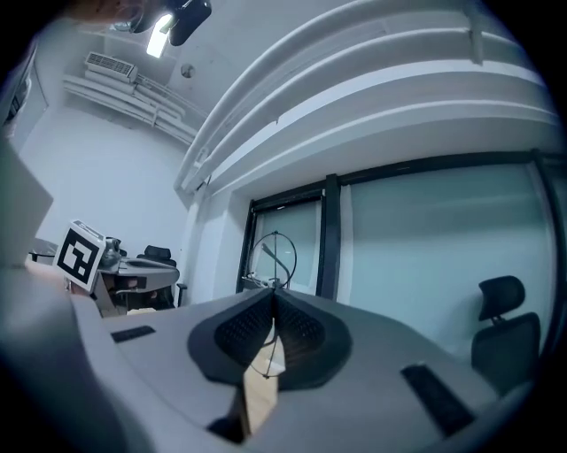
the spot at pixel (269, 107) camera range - 63.8 centimeters
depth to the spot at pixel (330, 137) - 68.4 centimeters
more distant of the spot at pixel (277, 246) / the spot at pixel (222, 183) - the spot at pixel (222, 183)
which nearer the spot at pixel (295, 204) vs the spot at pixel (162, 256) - the spot at pixel (295, 204)
